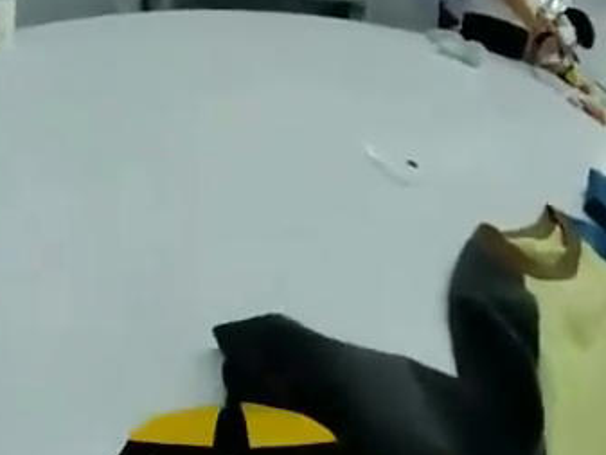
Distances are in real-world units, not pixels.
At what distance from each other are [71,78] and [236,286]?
1.038ft

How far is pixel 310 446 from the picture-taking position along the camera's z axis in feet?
0.268

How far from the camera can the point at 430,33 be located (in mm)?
909

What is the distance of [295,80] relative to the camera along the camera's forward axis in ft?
1.340

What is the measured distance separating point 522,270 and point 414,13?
81.84 inches

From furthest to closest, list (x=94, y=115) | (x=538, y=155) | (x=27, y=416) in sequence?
(x=538, y=155)
(x=94, y=115)
(x=27, y=416)

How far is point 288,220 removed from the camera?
221mm

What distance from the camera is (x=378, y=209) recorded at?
25.0 centimetres

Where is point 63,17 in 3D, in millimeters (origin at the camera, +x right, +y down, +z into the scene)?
(-516, -486, 641)

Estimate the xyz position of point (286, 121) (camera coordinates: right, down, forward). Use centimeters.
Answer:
(-1.2, -9.0, 31.9)

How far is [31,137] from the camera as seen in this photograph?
0.769 feet

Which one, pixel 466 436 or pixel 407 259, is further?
pixel 407 259

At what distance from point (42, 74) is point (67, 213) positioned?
267 millimetres

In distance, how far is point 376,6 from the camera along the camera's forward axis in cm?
178.0

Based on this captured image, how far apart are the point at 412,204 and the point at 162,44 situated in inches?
15.42

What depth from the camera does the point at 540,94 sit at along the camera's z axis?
0.839 m

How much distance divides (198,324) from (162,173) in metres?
0.115

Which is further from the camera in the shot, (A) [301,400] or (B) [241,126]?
(B) [241,126]

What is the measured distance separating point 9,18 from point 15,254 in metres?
0.462

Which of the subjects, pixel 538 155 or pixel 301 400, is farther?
pixel 538 155

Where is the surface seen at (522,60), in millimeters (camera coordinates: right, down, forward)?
(926, -668, 1271)

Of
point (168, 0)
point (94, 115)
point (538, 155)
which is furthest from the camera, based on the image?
point (168, 0)

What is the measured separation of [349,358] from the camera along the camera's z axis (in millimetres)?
138
